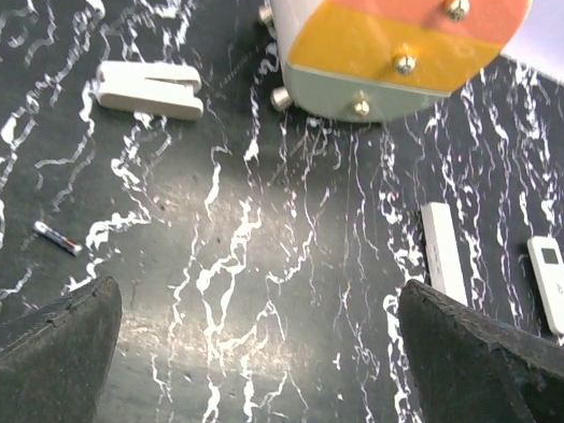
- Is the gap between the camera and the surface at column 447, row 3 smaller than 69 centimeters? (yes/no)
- yes
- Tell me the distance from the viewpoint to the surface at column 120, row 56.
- 50.0 centimeters
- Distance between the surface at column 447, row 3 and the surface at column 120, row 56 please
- 32.9 centimeters
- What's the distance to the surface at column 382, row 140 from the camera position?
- 62.2 centimeters
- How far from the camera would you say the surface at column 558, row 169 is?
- 77.1 centimeters
